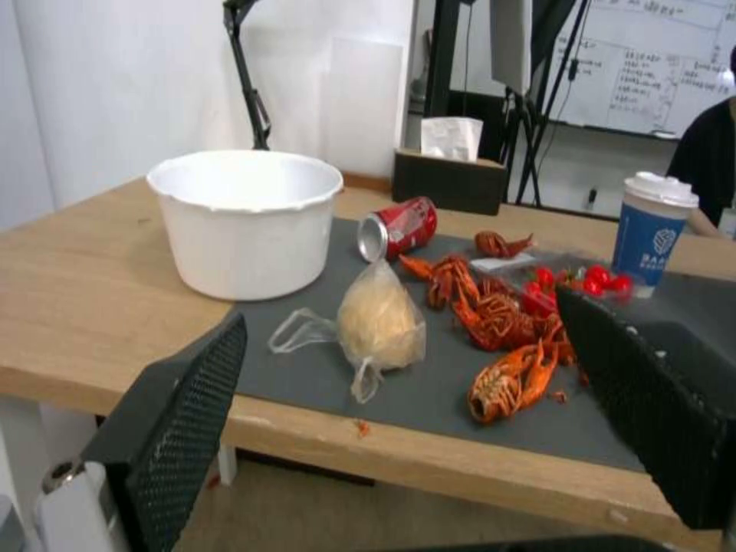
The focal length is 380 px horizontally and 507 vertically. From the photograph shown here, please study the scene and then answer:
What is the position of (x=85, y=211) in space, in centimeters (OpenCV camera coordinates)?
(-43.4, -8.0, 57.1)

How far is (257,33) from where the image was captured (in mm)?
810

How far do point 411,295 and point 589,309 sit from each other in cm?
36.7

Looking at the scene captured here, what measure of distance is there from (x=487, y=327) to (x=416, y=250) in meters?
0.200

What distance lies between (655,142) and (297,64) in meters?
2.753

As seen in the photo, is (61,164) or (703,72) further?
(703,72)

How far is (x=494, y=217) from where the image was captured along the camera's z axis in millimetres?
777

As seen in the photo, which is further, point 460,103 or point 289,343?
point 460,103

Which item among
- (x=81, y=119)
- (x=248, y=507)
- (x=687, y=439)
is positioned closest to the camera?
(x=687, y=439)

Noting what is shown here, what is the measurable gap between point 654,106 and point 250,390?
2.841 meters

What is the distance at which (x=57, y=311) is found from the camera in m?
0.372

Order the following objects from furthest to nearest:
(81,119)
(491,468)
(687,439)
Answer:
(81,119), (491,468), (687,439)

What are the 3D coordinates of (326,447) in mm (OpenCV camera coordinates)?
(-31, 94, 281)

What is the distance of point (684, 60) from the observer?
2198 millimetres

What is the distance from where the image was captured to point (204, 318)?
1.276 feet

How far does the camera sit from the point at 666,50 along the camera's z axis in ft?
7.205

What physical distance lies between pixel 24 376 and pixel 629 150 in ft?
10.438

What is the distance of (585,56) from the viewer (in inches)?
88.37

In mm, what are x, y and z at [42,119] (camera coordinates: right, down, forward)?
(-812, -302, 925)

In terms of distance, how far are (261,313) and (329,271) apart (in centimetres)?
12.2

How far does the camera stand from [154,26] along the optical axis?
82.6 centimetres

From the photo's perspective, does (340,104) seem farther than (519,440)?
Yes

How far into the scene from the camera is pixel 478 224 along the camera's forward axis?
727 millimetres
